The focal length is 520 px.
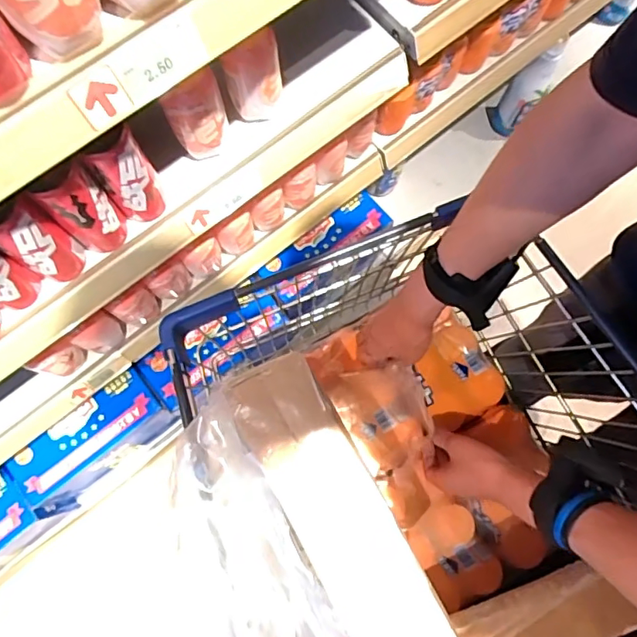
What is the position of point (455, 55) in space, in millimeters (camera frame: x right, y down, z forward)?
(229, -439, 870)

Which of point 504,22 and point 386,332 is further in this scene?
point 504,22

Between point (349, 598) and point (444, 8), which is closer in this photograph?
point (349, 598)

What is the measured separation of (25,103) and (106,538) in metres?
1.17

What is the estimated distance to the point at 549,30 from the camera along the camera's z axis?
0.99 m

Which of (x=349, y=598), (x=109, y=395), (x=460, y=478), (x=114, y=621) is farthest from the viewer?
(x=114, y=621)

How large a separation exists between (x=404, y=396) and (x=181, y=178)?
39.8cm

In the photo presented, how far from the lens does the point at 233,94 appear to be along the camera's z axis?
0.60 meters

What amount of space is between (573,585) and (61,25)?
64.5 cm

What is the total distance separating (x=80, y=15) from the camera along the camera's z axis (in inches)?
13.62

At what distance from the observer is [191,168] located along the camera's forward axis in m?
0.63

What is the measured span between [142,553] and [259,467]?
1046 mm

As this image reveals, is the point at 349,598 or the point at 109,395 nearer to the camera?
the point at 349,598

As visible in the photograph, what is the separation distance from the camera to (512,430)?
68.2 centimetres

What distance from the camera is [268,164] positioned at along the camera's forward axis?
65.8cm

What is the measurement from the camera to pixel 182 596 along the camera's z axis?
4.100 feet

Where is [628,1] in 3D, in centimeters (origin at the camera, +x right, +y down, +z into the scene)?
(77.3, -79.1, 130.3)

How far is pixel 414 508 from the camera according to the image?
0.67 meters

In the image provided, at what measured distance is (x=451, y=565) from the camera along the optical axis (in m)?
0.67

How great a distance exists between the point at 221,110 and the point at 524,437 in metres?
0.55

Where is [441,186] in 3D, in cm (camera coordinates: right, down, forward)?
(30.2, -32.5, 128.6)

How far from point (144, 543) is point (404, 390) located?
896mm

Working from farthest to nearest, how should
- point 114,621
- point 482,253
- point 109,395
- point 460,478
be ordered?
point 114,621, point 109,395, point 460,478, point 482,253
